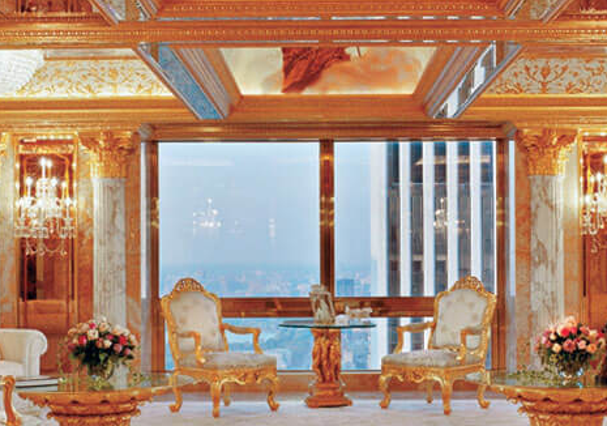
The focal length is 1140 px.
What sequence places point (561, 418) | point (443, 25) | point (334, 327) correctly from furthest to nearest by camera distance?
point (334, 327) > point (561, 418) > point (443, 25)

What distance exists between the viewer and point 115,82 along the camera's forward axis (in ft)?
40.3

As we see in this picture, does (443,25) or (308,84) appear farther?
(308,84)

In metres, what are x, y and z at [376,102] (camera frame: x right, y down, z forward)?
(0.84, -1.27, 13.09)

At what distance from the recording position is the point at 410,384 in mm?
13151

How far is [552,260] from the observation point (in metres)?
12.7

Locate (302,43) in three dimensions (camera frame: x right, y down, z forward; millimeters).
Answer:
(-8, -1170, 7889)

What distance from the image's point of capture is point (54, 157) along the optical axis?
42.8ft

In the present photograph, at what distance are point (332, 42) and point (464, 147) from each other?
5.76m

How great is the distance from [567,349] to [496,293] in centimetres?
423

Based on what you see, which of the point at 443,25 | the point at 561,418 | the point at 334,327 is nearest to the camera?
the point at 443,25

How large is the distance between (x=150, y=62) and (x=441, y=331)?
512cm

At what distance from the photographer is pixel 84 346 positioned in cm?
947

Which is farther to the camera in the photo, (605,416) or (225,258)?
(225,258)

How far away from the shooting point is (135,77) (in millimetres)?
12095

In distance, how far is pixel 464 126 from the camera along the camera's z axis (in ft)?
43.4

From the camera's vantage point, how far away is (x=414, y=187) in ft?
44.3

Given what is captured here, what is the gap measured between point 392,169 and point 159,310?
3165mm

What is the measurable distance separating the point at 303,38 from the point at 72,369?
3.99m

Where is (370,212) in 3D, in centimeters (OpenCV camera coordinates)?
(79, -1, 1352)

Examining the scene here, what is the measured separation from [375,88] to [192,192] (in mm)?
2508

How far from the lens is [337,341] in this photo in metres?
11.9

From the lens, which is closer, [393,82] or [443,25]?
[443,25]
